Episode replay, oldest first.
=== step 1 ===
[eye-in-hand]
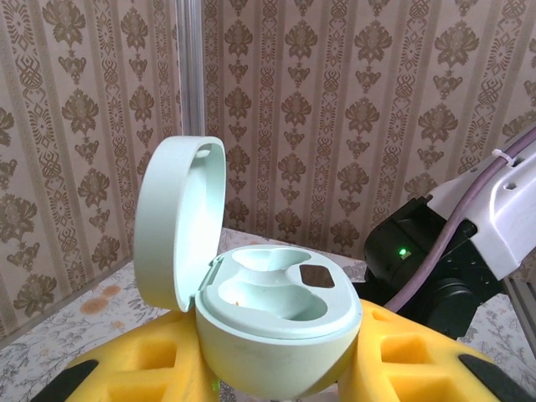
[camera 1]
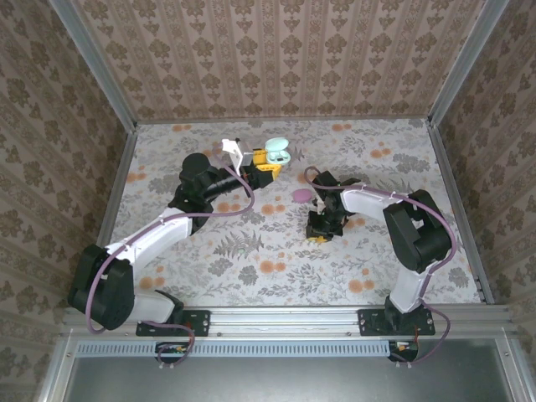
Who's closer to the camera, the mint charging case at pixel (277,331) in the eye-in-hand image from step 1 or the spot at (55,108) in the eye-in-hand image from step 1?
the mint charging case at pixel (277,331) in the eye-in-hand image from step 1
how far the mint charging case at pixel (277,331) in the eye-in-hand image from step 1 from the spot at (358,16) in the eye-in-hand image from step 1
67.5 cm
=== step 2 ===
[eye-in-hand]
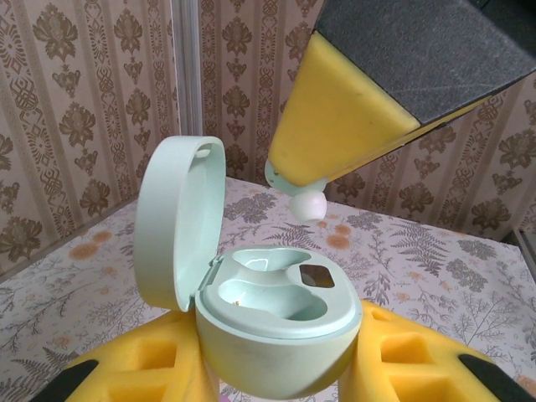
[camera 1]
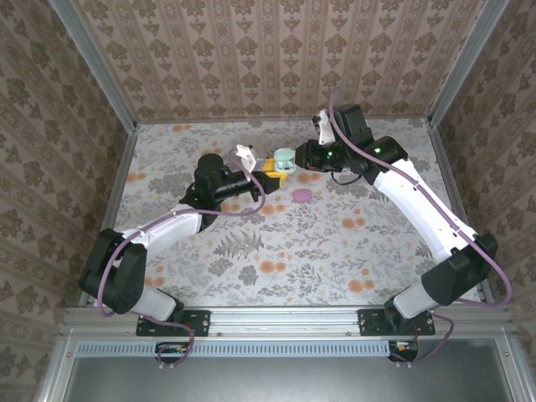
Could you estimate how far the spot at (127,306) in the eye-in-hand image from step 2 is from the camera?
41.5 cm
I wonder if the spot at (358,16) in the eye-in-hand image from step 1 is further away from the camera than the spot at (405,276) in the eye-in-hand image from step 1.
yes
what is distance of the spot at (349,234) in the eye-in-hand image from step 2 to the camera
58.5 cm
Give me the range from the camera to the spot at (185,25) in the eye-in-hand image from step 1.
71.1 cm
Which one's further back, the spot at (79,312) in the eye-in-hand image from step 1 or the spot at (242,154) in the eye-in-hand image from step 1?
the spot at (242,154) in the eye-in-hand image from step 1
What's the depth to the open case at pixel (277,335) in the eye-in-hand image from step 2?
6.1 cm
